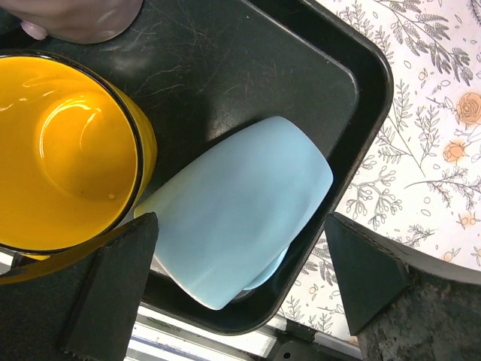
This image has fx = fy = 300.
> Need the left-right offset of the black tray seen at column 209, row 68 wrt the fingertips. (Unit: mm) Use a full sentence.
The lateral move that lines the hand up with the black tray seen at column 209, row 68 is 24 mm left.
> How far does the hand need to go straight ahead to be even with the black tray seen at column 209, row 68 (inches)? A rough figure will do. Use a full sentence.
Along where the gripper points, the separation between its tips and the black tray seen at column 209, row 68 is 5 in.
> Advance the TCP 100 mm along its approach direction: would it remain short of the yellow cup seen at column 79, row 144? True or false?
False.
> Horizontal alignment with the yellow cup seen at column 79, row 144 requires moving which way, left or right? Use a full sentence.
To bring the tool in line with the yellow cup seen at column 79, row 144, nudge it left.
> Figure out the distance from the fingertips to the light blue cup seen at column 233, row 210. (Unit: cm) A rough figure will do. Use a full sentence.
The light blue cup seen at column 233, row 210 lies roughly 1 cm from the fingertips.
